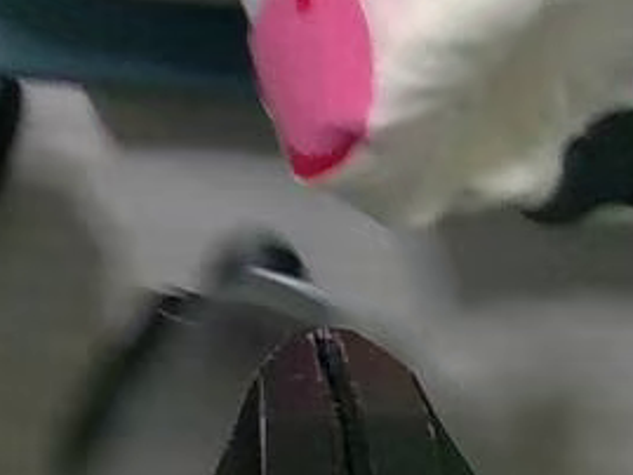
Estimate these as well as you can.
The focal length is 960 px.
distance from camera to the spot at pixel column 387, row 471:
3.2 inches
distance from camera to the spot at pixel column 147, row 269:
25.1 inches
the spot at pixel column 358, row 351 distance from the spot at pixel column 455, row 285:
21.5 inches
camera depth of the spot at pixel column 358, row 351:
3.9 inches
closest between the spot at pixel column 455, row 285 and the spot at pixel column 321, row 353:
the spot at pixel column 321, row 353
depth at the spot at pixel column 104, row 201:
25.0 inches
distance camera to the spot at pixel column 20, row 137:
24.8 inches
